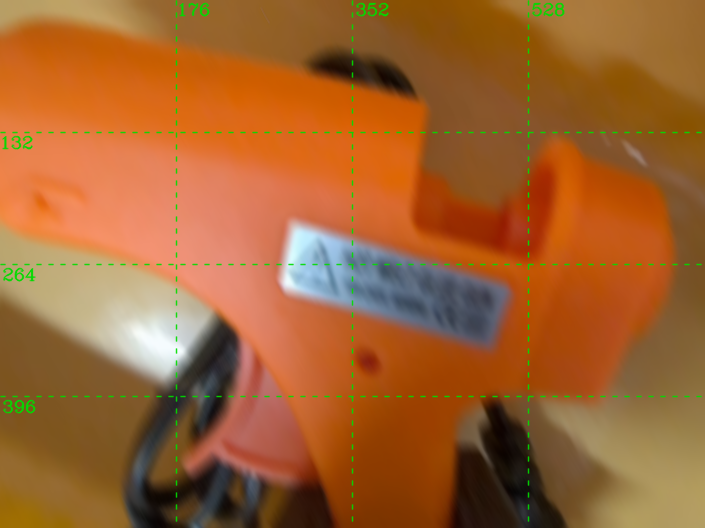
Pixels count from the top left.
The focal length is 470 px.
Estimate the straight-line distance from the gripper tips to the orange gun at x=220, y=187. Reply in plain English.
approx 0.069 m
